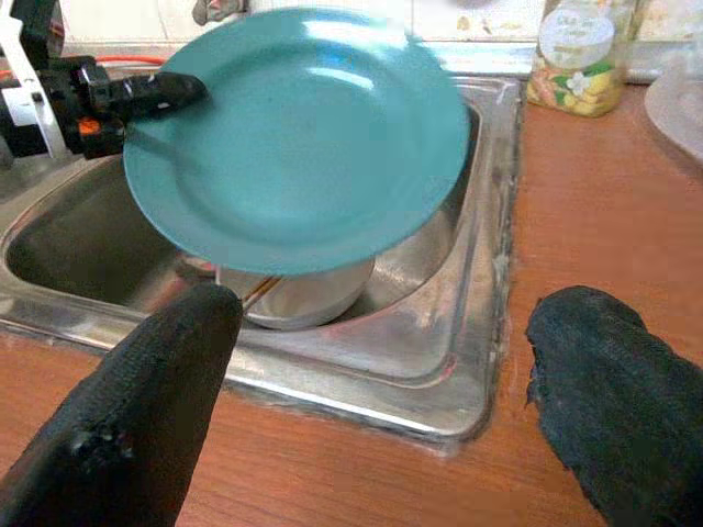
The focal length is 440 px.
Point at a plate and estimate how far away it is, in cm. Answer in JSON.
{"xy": [290, 137], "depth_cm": 31.0}
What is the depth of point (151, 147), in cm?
29.9
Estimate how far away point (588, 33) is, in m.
0.365
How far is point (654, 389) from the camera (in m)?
0.065
